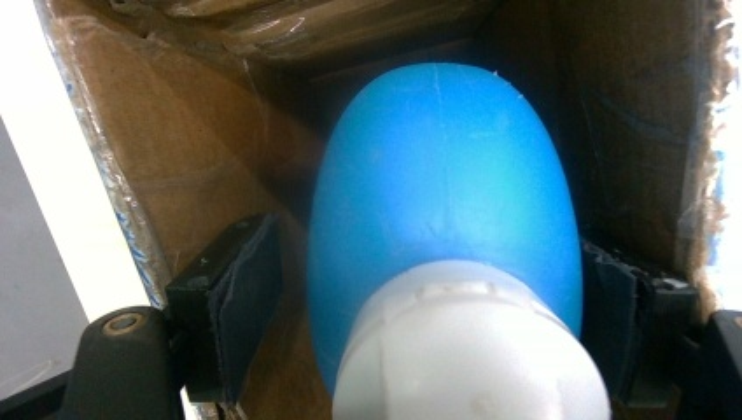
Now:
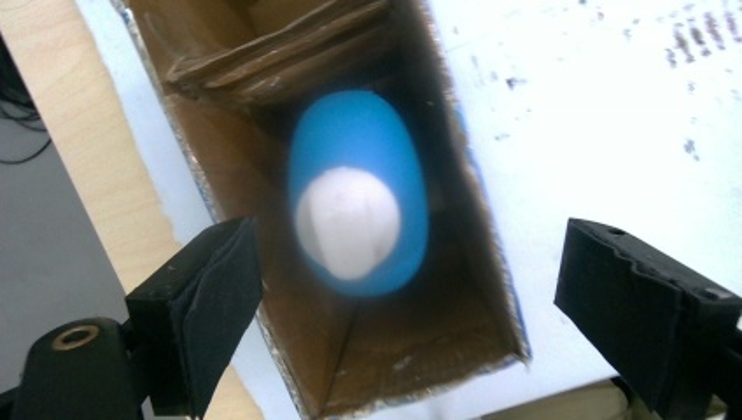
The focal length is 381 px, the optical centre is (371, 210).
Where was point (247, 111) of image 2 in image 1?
[245, 67]
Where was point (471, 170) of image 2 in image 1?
[711, 283]
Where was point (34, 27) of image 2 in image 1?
out of view
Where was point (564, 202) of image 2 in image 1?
hidden
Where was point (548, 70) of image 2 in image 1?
hidden
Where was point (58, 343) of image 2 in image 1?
on the gripper
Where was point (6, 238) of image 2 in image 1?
out of view
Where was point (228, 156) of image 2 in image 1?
[198, 152]
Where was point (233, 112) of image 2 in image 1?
[220, 69]
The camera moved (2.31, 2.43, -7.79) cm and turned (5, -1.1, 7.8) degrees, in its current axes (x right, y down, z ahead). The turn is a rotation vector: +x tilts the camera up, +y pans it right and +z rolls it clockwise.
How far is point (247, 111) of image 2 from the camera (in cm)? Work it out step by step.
In image 1: (245, 67)
Lens distortion: small
Without the rotation = (245, 67) rotated by (-5, 1.1, -7.8) degrees = (241, 122)
Shift in y = 122 - 111 = 11 px
Pixels from centre = 122 - 210 = -88 px
Depth = (focal length · move down - pixels from centre · move ahead) / shift = (381 · 2.43 - (-88) · (-7.79)) / 11 = (925.83 - 685.52) / 11 = 240.31 / 11 = 21.8 cm
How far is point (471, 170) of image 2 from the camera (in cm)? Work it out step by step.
In image 1: (711, 283)
Lens distortion: small
Without the rotation = (711, 283) rotated by (-5, 1.1, -7.8) degrees = (739, 270)
Shift in x = 739 - 471 = 268 px
Pixels from centre = 739 - 371 = 368 px
Depth = (focal length · move right - pixels from centre · move ahead) / shift = (381 · 2.31 - 368 · (-7.79)) / 268 = (880.11 - (-2866.72)) / 268 = 3746.83 / 268 = 14.0 cm
